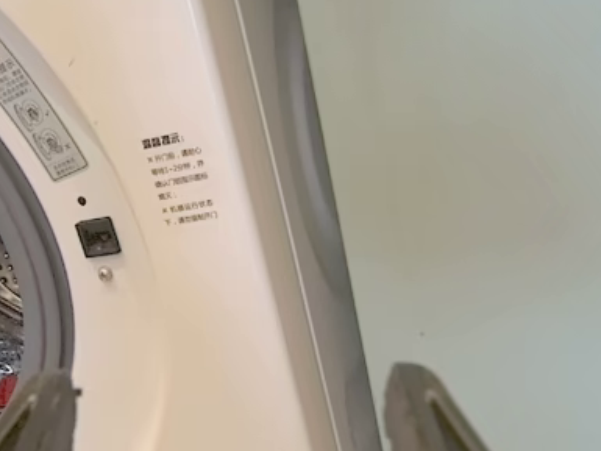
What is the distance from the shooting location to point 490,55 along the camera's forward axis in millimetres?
354

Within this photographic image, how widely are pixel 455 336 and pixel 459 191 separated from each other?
3.18 inches

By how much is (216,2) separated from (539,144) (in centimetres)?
16.3

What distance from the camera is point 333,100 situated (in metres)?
0.370

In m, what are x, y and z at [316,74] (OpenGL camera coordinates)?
(0.007, 0.071, -0.366)

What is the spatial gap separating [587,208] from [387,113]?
10.4cm

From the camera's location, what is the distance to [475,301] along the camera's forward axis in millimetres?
400

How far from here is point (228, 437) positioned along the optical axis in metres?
0.453

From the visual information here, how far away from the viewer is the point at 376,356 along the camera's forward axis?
1.382 feet

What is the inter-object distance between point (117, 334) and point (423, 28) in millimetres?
249

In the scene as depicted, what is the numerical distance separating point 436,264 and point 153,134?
0.157 metres

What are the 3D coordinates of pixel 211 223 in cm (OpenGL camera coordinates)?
(-4.6, 0.0, -39.7)

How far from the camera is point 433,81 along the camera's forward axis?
0.361 m

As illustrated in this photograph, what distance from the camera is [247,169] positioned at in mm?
386

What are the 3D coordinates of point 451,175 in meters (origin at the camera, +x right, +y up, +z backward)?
(0.072, 0.023, -0.377)

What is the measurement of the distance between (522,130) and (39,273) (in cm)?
28.1

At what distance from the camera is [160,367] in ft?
1.484

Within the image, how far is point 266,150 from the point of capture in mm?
388
